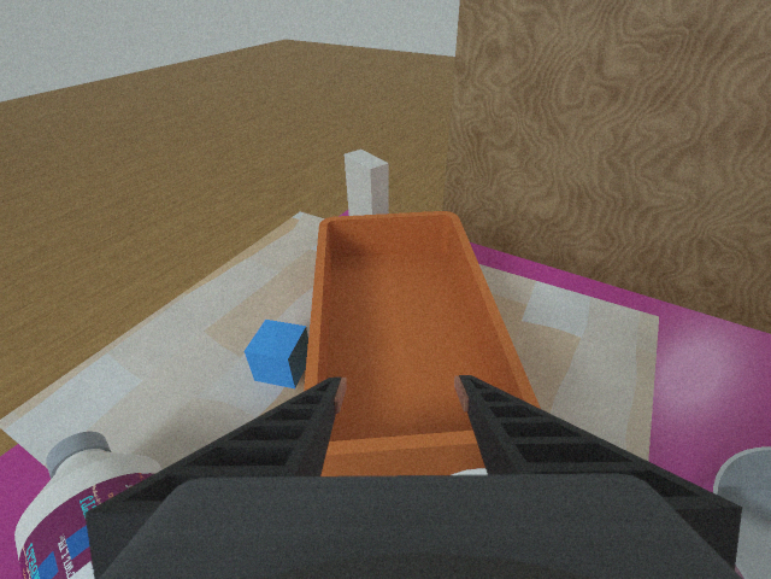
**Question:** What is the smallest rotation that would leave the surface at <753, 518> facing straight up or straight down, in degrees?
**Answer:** 0

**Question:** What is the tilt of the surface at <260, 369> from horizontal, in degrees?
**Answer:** 90

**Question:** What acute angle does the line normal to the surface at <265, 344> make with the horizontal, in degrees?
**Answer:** 90

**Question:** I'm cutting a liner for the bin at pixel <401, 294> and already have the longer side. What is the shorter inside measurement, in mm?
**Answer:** 127

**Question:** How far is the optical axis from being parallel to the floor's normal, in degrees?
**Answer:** 50

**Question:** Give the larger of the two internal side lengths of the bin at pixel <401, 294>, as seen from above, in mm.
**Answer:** 245

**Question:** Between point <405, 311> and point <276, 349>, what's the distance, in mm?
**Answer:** 125

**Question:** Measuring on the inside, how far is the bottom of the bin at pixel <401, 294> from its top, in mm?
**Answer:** 46

